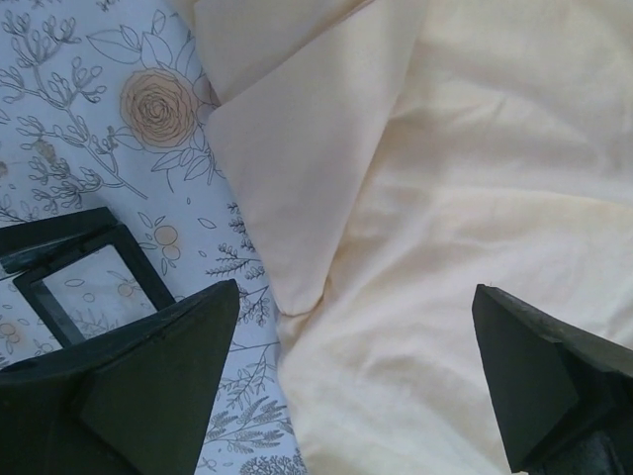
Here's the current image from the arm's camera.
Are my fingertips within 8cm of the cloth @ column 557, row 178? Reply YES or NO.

NO.

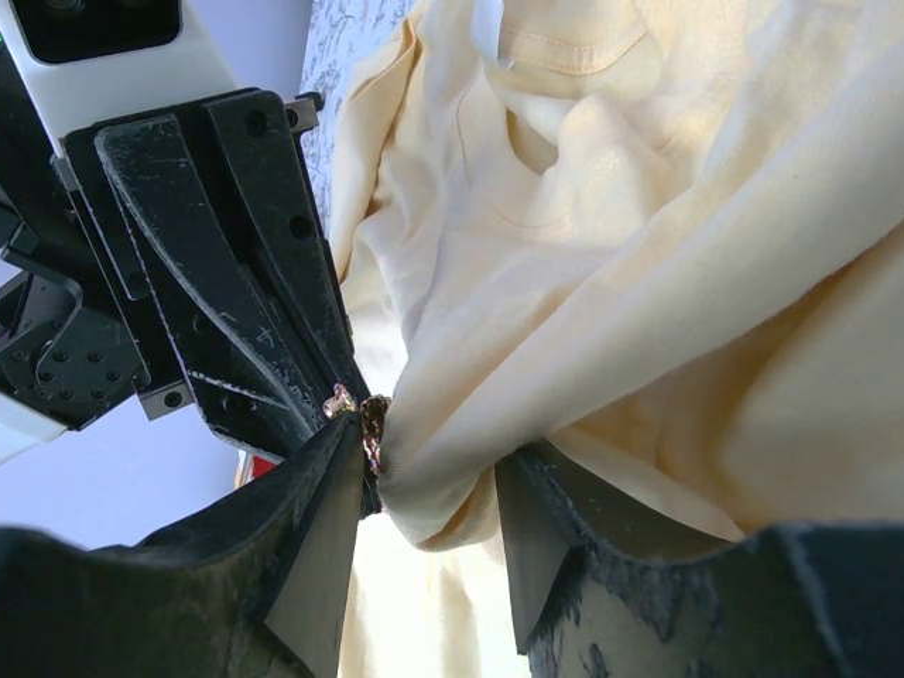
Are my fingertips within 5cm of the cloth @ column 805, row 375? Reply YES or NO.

NO.

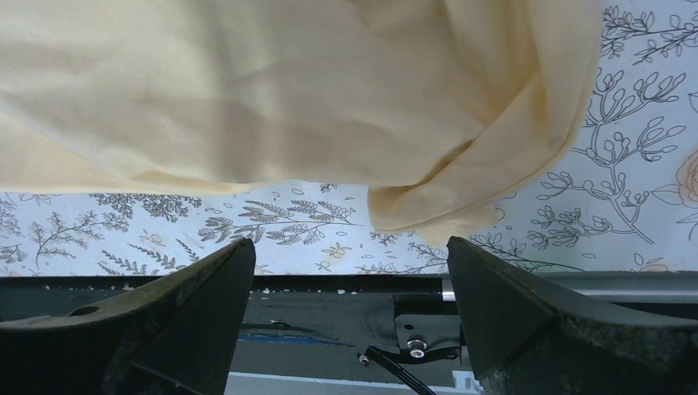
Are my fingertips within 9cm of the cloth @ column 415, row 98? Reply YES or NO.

YES.

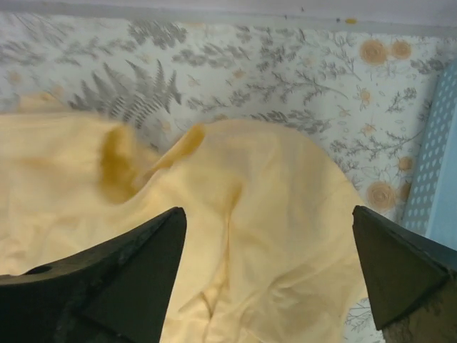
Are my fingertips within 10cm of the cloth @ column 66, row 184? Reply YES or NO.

NO.

